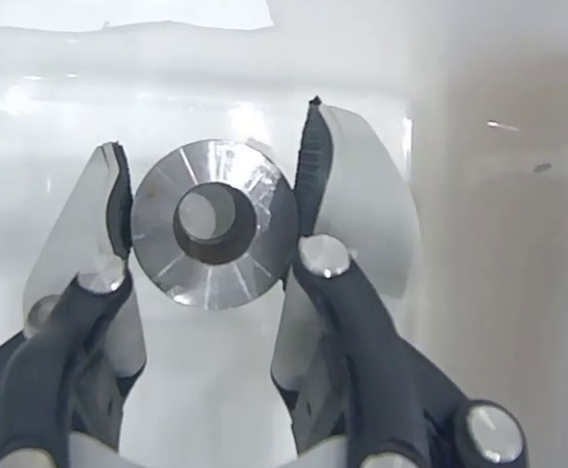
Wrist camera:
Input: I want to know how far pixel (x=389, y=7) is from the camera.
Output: The camera is 0.098 m from pixel (x=389, y=7).
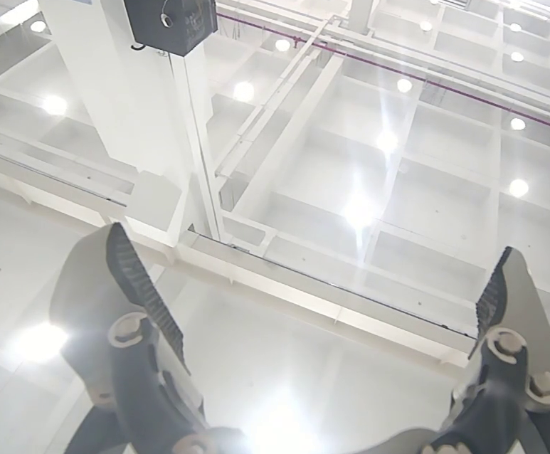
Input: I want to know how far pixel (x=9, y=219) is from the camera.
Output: The camera is 3.679 m from pixel (x=9, y=219).
